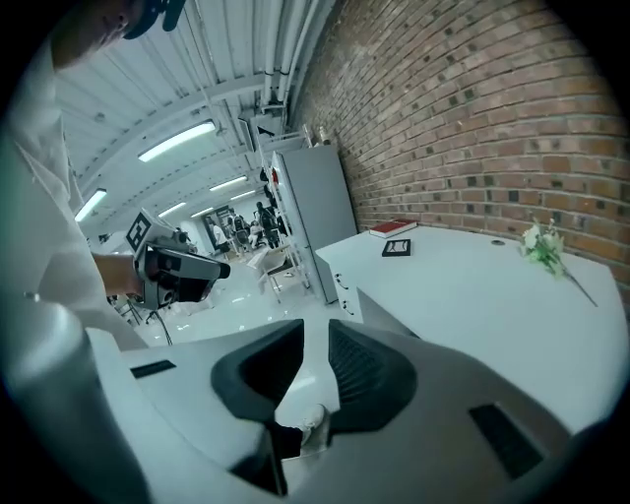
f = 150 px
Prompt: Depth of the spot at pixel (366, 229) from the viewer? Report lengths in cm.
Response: 137.8 centimetres

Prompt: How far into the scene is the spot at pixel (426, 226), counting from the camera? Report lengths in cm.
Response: 73.9 centimetres

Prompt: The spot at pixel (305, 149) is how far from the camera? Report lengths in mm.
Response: 1126 millimetres

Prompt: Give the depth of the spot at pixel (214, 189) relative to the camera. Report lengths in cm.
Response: 369.7 centimetres

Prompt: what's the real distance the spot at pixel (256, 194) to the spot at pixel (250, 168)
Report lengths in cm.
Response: 85.9 centimetres

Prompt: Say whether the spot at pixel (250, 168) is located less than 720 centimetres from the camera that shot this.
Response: Yes

